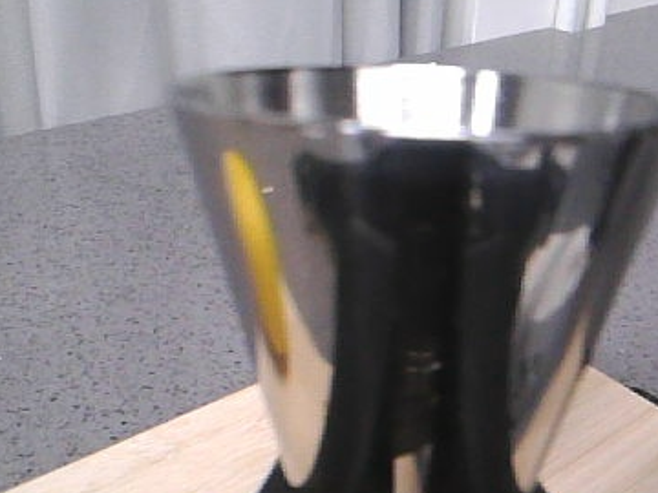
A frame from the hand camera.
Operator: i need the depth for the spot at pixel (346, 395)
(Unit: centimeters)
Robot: Approximately 7.2 centimeters
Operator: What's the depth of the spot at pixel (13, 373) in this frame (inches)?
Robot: Approximately 14.3 inches
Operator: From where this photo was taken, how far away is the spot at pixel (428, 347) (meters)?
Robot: Approximately 0.069 meters
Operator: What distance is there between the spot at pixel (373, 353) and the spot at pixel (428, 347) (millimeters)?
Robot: Approximately 4 millimeters
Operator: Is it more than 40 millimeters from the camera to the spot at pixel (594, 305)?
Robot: Yes
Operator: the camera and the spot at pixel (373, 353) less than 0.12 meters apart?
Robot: Yes
